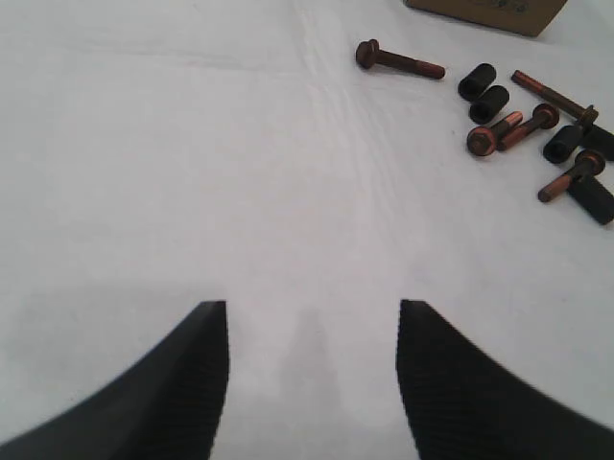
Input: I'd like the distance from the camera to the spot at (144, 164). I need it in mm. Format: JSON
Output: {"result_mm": 228}
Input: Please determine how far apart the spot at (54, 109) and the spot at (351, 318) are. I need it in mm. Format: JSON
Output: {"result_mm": 176}
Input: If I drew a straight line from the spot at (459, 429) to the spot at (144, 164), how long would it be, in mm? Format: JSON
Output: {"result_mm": 191}
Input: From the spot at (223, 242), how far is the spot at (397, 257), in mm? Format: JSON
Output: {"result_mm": 88}
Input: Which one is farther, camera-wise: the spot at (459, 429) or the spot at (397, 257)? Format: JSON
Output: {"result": "spot at (397, 257)"}
